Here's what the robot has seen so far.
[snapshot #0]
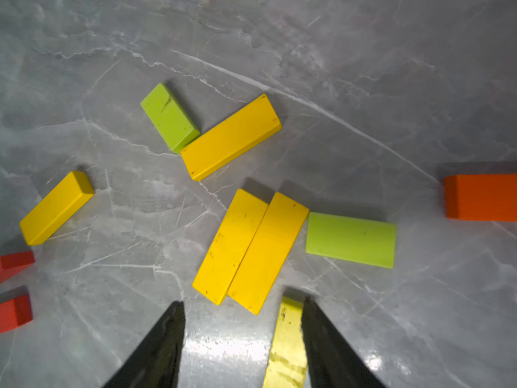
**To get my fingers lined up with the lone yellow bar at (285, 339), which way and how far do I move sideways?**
3.8 centimeters right.

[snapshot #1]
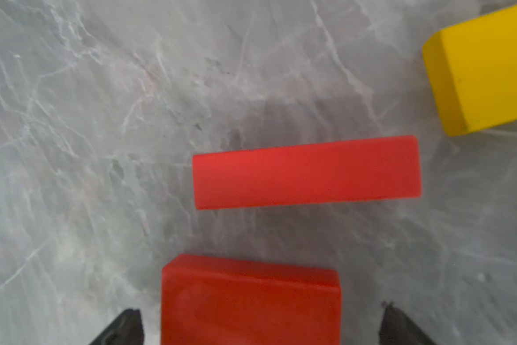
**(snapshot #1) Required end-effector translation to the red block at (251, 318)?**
0.0 centimeters left, 0.2 centimeters up, 0.1 centimeters forward.

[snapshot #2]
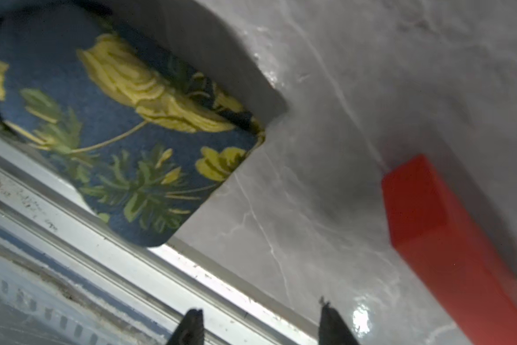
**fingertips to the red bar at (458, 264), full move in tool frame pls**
5.2 centimeters right, 3.2 centimeters up, 0.7 centimeters back.

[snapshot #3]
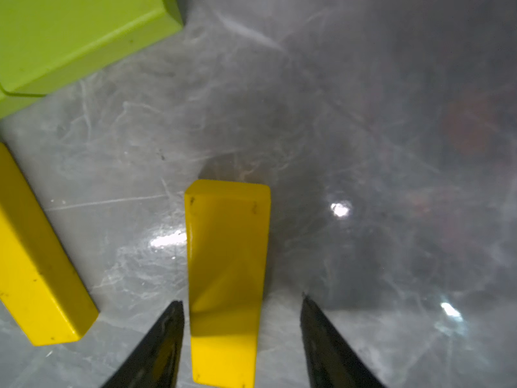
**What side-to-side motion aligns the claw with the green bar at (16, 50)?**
6.8 centimeters left.

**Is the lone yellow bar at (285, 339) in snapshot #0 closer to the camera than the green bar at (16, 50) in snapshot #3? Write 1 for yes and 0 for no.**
0

